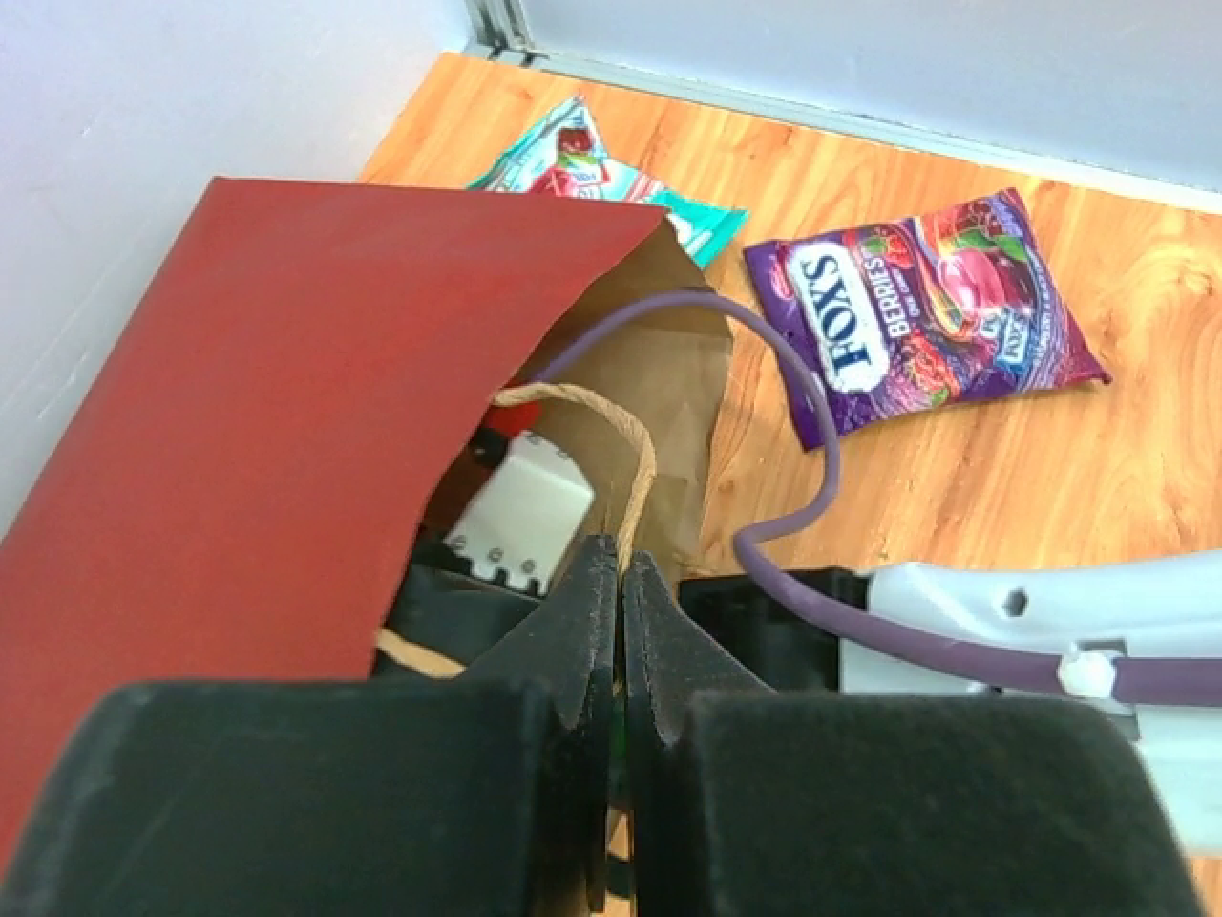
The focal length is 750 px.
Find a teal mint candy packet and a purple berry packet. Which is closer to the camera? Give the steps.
Teal mint candy packet: at (558, 157), depth ≈ 47.2 cm
Purple berry packet: at (919, 314), depth ≈ 40.0 cm
Comparison: 40.0 < 47.2
Closer to the camera: purple berry packet
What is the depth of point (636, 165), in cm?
50.7
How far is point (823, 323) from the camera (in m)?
0.41
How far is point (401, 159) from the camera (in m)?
0.54
